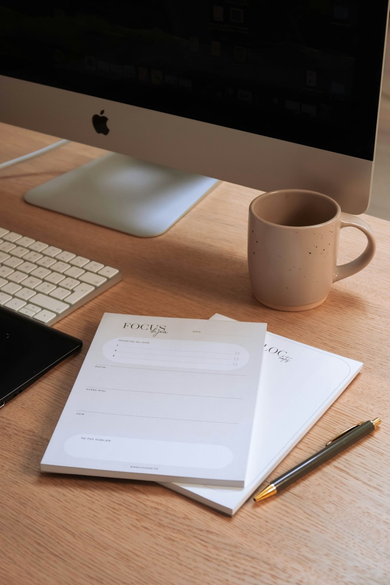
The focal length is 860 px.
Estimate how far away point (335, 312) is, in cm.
76.8
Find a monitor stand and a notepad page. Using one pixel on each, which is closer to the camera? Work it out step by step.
Monitor stand: pixel (123, 195), depth ≈ 95.4 cm
Notepad page: pixel (162, 401), depth ≈ 65.6 cm
Comparison: 65.6 < 95.4
Answer: notepad page
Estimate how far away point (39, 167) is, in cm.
104.9
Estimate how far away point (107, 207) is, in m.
0.94
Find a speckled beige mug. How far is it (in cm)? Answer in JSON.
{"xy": [298, 247], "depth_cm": 72.7}
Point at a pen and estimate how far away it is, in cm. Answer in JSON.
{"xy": [319, 457], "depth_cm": 61.8}
